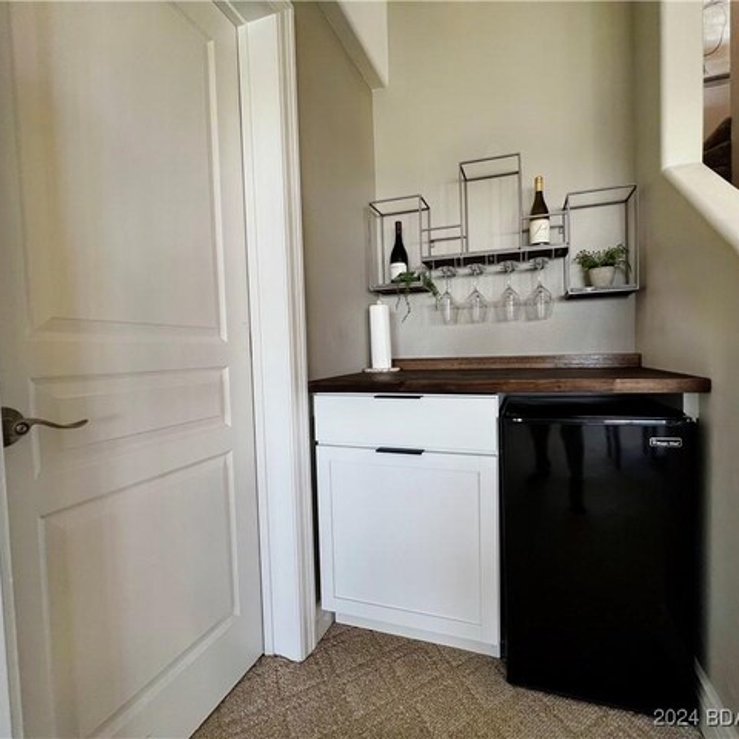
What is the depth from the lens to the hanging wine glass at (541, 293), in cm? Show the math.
Opposite edges: (539, 258), (539, 320)
Real size across the line of sight ≈ 27.6 cm
Apparent size = 320 - 258 = 62 px
Focal length ≈ 410 px
Distance = focal length · real size / apparent size = 410 · 27.6 / 62 = 182.5 cm
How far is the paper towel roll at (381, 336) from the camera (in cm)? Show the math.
Opposite edges: (378, 301), (381, 371)
Real size across the line of sight ≈ 30.5 cm
Apparent size = √((381 - 378)² + (371 - 301)²) = 70 px
Distance = focal length · real size / apparent size = 410 · 30.5 / 70 = 178.6 cm
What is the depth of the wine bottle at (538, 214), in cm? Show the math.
Opposite edges: (539, 176), (539, 244)
Real size across the line of sight ≈ 29.9 cm
Apparent size = 244 - 176 = 68 px
Distance = focal length · real size / apparent size = 410 · 29.9 / 68 = 180.3 cm
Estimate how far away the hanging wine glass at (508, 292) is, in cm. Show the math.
Opposite edges: (510, 260), (509, 321)
Real size across the line of sight ≈ 28.0 cm
Apparent size = √((510 - 509)² + (321 - 260)²) = 61 px
Distance = focal length · real size / apparent size = 410 · 28.0 / 61 = 188.2 cm
